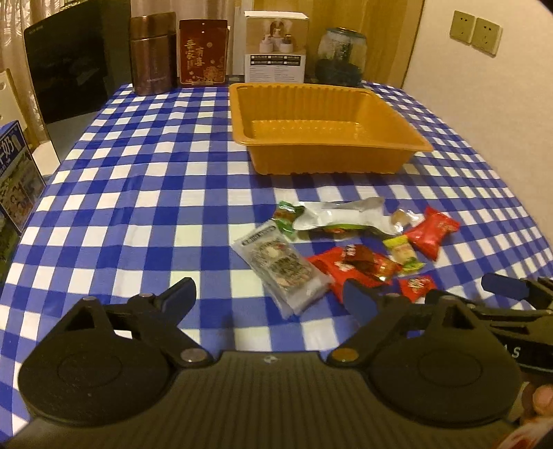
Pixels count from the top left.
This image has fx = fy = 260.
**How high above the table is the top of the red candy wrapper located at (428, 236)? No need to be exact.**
Roughly 3 centimeters

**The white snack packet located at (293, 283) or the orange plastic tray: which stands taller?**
The orange plastic tray

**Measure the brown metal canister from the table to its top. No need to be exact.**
Roughly 18 centimeters

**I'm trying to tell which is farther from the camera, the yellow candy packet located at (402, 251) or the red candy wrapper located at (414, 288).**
The yellow candy packet

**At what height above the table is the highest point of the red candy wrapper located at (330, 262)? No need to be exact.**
Roughly 3 centimeters

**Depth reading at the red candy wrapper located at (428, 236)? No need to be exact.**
Roughly 25 centimeters

